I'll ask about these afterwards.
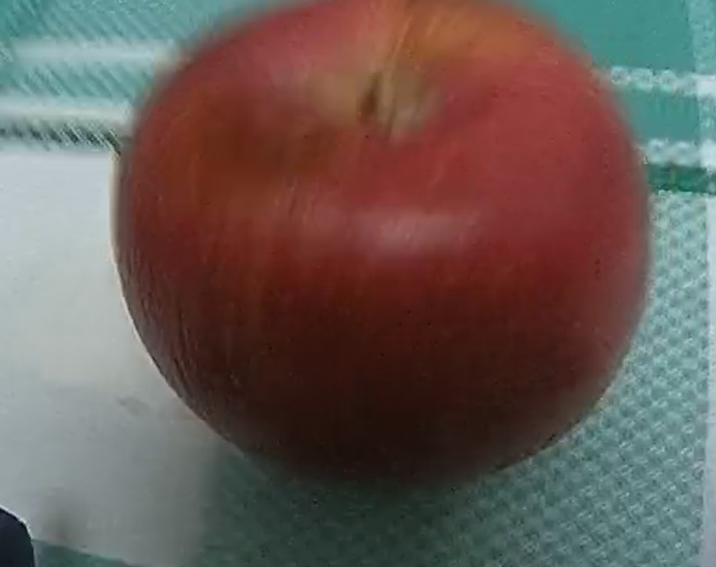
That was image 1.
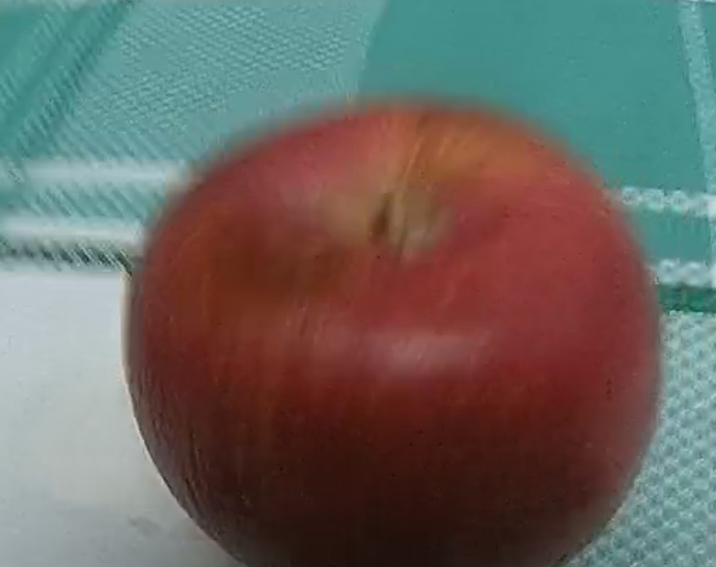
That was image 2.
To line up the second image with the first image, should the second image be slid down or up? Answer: up
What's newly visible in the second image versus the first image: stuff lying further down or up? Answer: up
